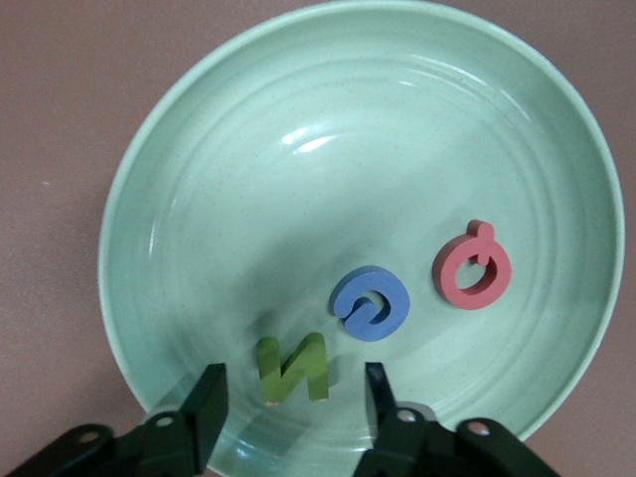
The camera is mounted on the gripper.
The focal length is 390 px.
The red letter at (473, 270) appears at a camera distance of 16.8 centimetres.
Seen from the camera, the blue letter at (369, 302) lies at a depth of 16.1 centimetres.
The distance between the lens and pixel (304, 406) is 17.5 centimetres.
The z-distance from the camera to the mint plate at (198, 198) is 14.9 centimetres.
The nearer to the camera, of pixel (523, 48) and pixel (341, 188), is pixel (523, 48).
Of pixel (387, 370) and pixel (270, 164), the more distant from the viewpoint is pixel (387, 370).
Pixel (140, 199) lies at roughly 13.4 centimetres from the camera.
